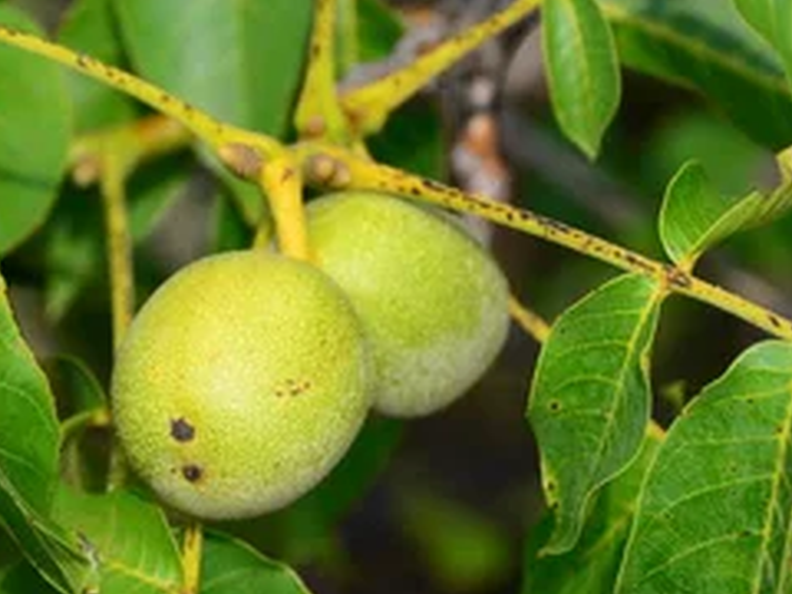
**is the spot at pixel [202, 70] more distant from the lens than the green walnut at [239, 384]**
Yes

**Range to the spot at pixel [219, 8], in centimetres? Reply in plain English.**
Looking through the camera, the spot at pixel [219, 8] is about 58.1 cm away.

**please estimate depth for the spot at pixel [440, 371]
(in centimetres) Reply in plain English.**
The range from the camera to the spot at pixel [440, 371] is 53.6 cm.

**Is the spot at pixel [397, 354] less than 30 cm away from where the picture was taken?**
No

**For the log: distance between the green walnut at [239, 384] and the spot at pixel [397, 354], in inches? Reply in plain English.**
Between the green walnut at [239, 384] and the spot at pixel [397, 354], the distance is 2.0 in.

